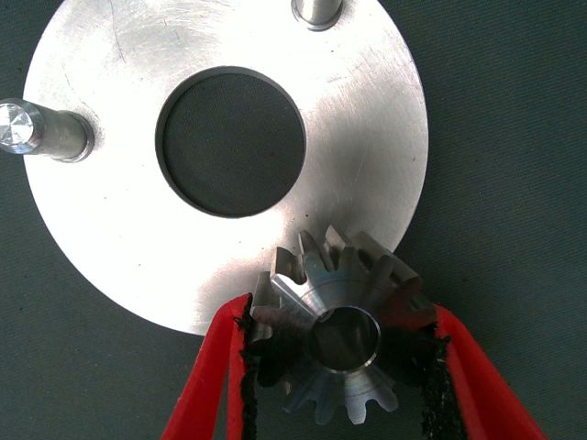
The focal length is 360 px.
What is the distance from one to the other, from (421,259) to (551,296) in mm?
58

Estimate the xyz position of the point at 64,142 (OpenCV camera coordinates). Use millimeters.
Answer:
(-68, -23, 102)

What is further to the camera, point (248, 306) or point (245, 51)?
point (245, 51)

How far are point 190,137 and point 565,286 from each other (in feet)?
0.51

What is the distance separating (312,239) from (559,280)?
11.0 cm

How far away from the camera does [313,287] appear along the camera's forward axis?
80 millimetres

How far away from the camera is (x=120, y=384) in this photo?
0.13m

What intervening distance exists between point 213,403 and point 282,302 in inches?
1.00

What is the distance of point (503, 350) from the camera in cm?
14.4

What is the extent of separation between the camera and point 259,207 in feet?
0.42

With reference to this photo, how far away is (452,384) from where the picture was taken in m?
0.07

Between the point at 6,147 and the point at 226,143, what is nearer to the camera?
the point at 6,147

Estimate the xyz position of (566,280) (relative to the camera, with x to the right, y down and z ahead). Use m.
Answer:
(0.107, 0.023, 0.141)

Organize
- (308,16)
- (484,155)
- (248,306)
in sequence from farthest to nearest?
(484,155)
(308,16)
(248,306)

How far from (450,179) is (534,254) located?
0.153ft

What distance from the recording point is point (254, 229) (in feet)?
0.40

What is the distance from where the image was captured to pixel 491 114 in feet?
0.43

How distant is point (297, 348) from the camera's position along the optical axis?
7.9cm

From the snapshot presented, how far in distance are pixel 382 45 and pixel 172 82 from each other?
70mm

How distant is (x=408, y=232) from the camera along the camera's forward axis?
13.3 cm

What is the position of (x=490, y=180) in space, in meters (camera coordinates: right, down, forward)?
(0.072, -0.016, 0.134)

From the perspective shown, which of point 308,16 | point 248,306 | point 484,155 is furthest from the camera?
point 484,155

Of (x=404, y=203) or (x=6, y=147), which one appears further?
(x=404, y=203)
